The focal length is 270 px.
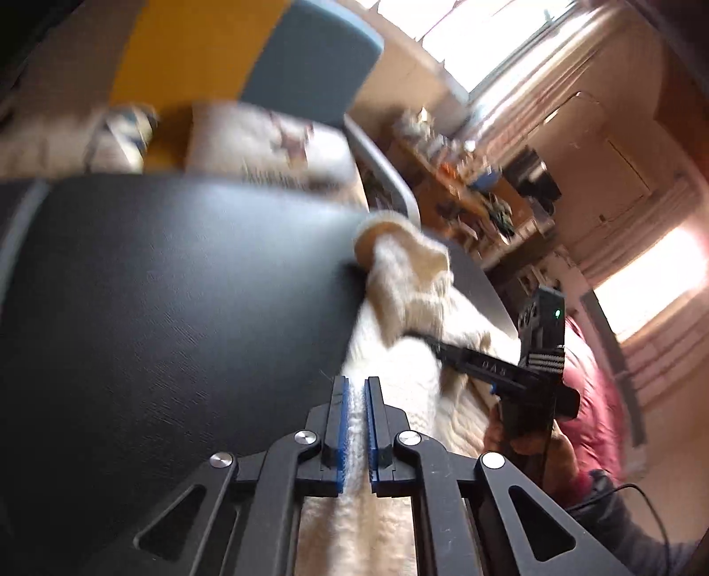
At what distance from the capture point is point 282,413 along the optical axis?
20.3 centimetres

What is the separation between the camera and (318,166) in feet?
2.070

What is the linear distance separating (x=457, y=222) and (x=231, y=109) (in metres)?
1.041

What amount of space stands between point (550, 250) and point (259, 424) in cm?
284.5

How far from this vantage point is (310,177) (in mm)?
624

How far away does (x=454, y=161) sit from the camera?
110.8 centimetres

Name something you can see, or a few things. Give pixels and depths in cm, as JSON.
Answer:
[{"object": "dark desk", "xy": [177, 289], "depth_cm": 20.0}]

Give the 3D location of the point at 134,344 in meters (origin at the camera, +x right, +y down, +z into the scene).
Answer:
(-0.167, 0.025, 0.157)

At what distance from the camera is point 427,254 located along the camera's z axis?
0.299 m

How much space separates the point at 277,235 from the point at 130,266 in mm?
170

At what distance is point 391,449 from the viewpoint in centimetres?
7.5

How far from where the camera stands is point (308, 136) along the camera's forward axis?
623mm

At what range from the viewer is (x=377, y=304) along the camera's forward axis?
0.274 meters

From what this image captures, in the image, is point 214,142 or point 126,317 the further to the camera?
point 214,142

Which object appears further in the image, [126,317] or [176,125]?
[176,125]

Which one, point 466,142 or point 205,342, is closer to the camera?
point 205,342

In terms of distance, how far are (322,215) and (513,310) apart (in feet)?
8.001

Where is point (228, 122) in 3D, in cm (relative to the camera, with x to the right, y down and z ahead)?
(-30.1, -45.1, 48.8)
